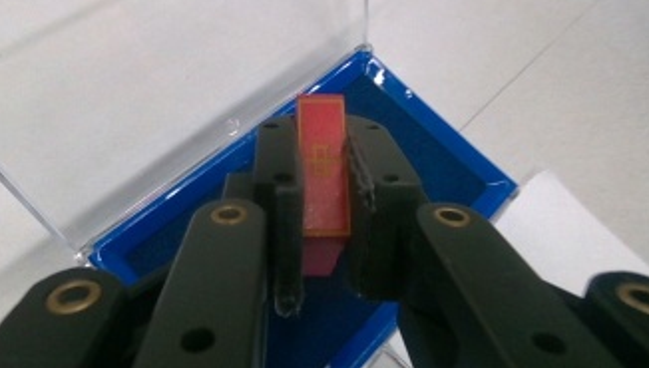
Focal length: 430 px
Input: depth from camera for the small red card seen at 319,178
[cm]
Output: It's 10.4 cm away.
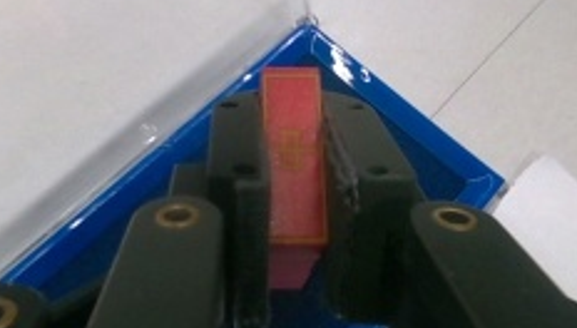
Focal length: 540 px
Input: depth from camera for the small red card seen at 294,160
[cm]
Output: It's 10.5 cm away.
